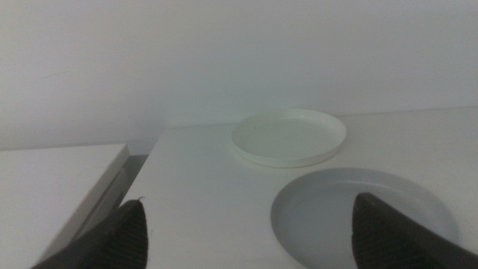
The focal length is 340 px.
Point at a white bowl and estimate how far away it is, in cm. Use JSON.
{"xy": [289, 136], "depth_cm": 59.4}
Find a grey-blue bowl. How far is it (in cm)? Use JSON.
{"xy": [336, 213], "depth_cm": 39.9}
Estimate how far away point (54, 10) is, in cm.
57.6
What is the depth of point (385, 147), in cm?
52.9
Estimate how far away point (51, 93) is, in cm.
64.2
